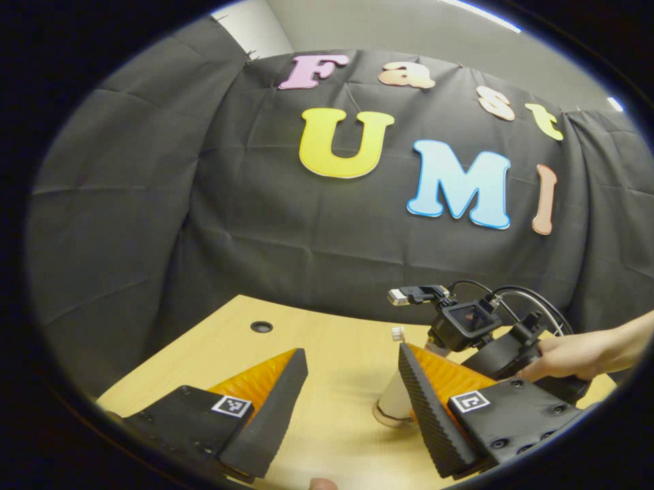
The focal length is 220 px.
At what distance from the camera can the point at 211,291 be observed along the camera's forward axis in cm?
89.5

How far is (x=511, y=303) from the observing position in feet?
2.19

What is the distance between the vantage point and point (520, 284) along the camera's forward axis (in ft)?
2.17

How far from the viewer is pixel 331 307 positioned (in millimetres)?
809

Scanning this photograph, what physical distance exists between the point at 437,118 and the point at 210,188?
104.8cm

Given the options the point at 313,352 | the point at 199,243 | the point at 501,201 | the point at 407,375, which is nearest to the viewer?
the point at 407,375

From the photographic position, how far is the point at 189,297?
0.92m

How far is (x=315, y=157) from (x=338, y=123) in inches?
7.85

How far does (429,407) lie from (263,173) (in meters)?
0.91

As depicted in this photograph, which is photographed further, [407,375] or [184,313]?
[184,313]

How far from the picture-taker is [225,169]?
33.16 inches

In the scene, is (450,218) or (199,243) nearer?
(450,218)

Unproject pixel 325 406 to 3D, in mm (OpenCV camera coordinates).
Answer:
(-12, 330, 291)

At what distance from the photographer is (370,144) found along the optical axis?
0.75m

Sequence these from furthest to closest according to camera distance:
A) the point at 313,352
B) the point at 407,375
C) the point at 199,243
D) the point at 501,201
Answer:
the point at 199,243, the point at 501,201, the point at 313,352, the point at 407,375

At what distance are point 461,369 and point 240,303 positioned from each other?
72.3cm

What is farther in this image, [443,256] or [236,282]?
[236,282]

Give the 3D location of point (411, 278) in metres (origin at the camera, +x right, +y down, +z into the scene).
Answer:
(0.310, 0.139, 0.755)

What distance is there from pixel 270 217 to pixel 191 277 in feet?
1.76

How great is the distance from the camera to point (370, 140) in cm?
75.2

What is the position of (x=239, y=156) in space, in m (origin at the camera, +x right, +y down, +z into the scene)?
(-0.391, -0.436, 0.830)

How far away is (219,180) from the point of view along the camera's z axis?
0.85 meters

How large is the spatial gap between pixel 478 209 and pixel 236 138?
1092 mm
